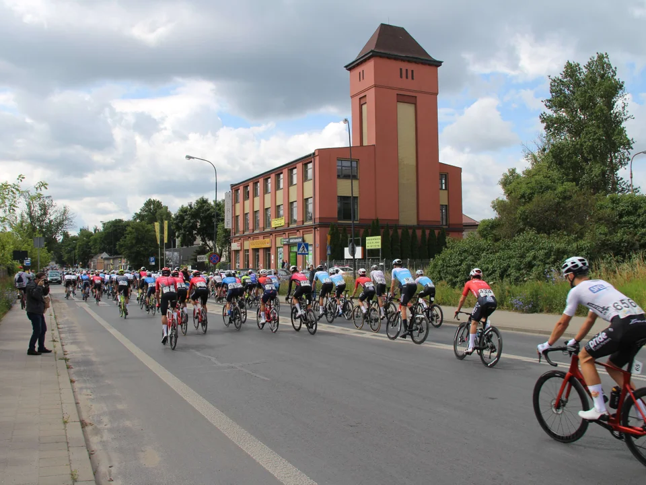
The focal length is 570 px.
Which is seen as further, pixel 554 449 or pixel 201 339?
pixel 201 339

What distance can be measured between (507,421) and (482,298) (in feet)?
12.0

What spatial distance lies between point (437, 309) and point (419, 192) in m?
41.1

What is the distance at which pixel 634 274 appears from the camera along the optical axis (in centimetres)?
1933

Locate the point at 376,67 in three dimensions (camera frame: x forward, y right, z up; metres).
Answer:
(54.79, 5.08, 16.61)

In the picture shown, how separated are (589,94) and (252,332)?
38135 mm

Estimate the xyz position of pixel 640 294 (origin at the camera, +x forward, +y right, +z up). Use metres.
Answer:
(16.43, 8.95, -1.45)

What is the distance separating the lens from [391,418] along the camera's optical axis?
635 cm

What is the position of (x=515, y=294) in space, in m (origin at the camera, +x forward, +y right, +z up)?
(19.88, 6.61, -1.79)

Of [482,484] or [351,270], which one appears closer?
[482,484]

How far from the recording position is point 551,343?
542 centimetres

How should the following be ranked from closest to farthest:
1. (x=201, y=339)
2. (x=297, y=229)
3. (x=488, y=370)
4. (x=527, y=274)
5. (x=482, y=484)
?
1. (x=482, y=484)
2. (x=488, y=370)
3. (x=201, y=339)
4. (x=527, y=274)
5. (x=297, y=229)

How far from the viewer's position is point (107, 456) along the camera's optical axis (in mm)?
5325

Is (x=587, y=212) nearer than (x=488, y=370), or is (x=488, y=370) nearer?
(x=488, y=370)

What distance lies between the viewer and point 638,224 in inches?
1314

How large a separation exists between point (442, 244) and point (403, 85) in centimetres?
1609

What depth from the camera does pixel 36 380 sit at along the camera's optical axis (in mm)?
8479

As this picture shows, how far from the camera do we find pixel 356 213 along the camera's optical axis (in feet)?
178

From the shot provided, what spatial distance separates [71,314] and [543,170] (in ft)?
130

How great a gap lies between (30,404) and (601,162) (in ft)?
148

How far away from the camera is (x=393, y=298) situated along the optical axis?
1460 cm

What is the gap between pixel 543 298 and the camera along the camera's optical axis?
1867 cm

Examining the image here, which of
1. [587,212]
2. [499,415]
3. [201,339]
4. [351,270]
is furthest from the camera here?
[351,270]
